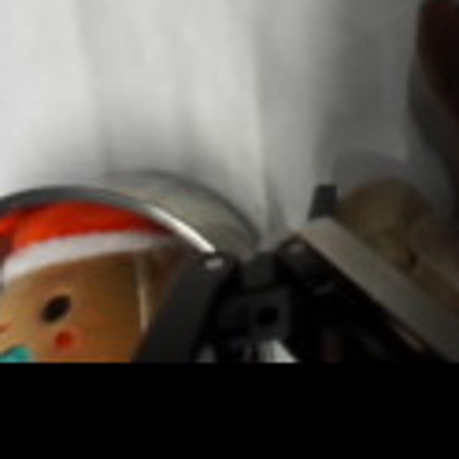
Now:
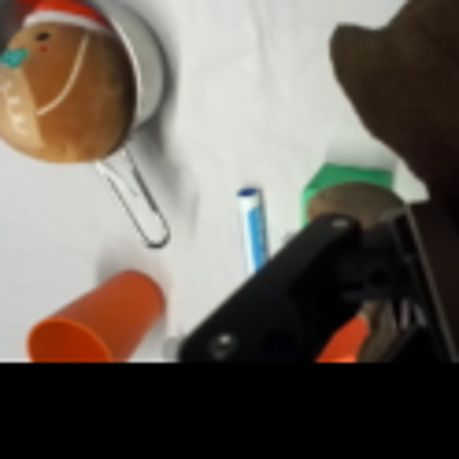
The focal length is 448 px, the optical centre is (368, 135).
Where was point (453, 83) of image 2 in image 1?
moved
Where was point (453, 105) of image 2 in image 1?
moved
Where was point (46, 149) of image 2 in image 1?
out of view
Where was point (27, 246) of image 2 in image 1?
out of view
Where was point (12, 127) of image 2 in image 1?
out of view
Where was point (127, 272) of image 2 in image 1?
out of view
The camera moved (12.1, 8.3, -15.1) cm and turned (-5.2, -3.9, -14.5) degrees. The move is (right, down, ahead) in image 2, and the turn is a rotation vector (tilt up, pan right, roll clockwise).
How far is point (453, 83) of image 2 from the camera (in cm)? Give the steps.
Same point in image 1: it moved, so can't triangulate
Depth ≈ 12.6 cm
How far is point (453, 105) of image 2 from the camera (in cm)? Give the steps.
Same point in image 1: it moved, so can't triangulate
Depth ≈ 12.6 cm
